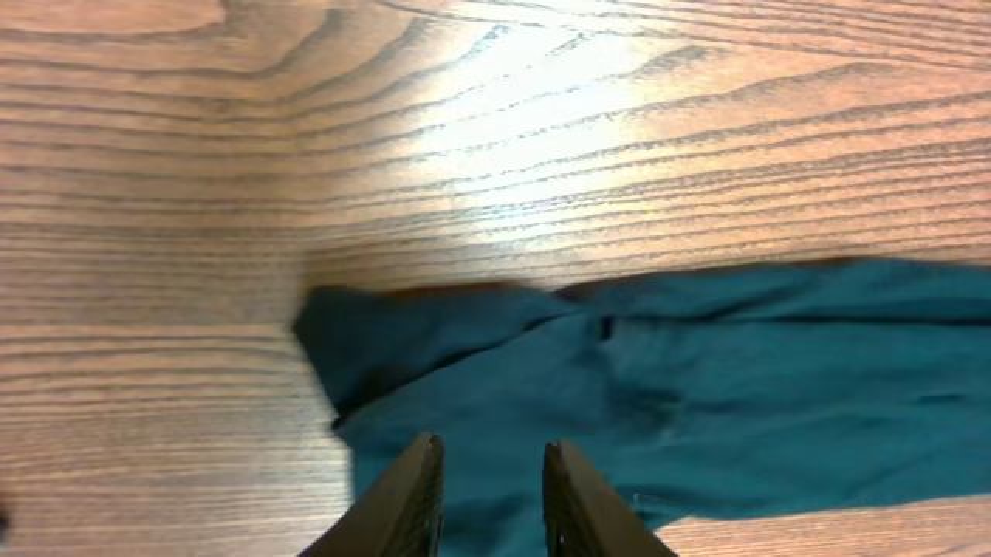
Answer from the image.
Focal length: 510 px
**How far should you strafe to line up with the fabric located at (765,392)?**
Right 142 mm

**How far ahead of your fingertips is the fabric, counting only the way the gripper faces?**
Approximately 140 mm

